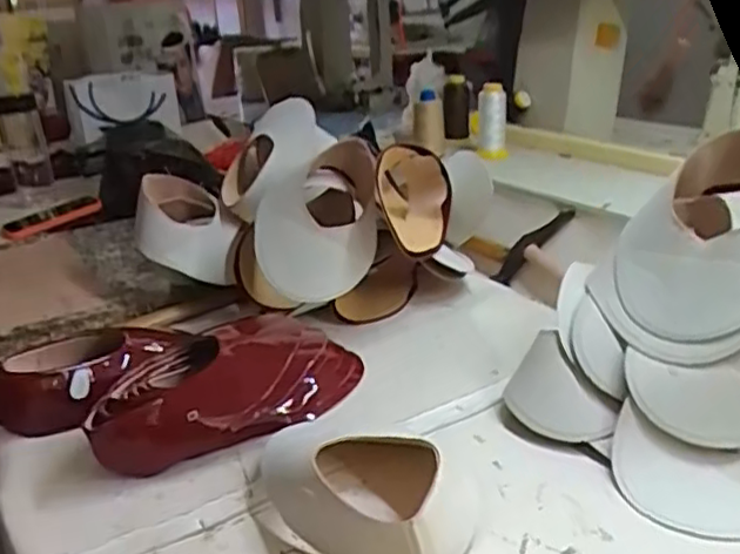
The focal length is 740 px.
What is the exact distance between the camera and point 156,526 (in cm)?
57.1

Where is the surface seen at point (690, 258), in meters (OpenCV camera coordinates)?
(0.285, -0.016, 0.659)

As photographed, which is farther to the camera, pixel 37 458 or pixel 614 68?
pixel 614 68

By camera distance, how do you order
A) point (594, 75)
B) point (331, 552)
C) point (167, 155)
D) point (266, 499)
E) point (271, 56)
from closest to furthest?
point (331, 552)
point (266, 499)
point (594, 75)
point (167, 155)
point (271, 56)

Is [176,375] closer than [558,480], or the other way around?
[558,480]

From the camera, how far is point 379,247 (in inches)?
36.36

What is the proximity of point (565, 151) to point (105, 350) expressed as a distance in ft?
2.91

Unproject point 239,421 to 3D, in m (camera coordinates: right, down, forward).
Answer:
(-0.117, 0.129, 0.658)

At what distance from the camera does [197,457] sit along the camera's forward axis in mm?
646

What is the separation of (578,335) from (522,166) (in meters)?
0.68

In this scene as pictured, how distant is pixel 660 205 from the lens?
27.65 inches

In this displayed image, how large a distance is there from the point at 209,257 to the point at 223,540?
529mm

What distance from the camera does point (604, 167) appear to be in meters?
1.28

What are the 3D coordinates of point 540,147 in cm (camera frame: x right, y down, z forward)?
(30.9, -23.4, 133.7)

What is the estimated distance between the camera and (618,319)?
666mm

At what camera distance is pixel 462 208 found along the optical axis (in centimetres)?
96.4

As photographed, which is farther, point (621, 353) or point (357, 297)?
point (357, 297)

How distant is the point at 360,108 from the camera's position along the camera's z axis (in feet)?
7.15

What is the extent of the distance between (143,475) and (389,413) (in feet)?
0.74

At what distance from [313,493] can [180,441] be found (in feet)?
0.56

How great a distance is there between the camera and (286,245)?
0.86 metres

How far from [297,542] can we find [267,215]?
1.344 ft

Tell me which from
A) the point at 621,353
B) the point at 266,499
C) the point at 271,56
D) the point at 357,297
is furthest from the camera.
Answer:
the point at 271,56
